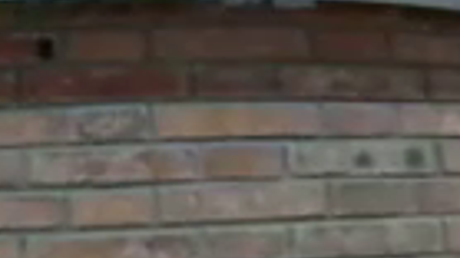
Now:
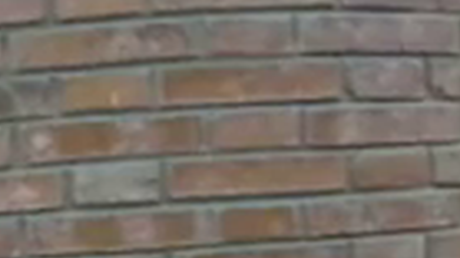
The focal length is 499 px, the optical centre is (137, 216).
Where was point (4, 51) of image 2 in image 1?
[22, 252]
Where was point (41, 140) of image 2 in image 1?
out of view
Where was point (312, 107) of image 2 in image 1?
out of view
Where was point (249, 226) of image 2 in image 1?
out of view
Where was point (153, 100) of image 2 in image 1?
out of view
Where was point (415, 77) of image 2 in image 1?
out of view
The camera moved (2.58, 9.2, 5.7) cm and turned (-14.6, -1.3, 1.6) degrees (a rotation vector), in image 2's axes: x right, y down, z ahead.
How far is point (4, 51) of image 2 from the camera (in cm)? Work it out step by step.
In image 1: (22, 252)
Lens distortion: too large to triangulate
Estimated depth ≈ 59.2 cm
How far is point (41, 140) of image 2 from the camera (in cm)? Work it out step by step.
In image 1: out of view, so can't triangulate
Estimated depth ≈ 61.2 cm
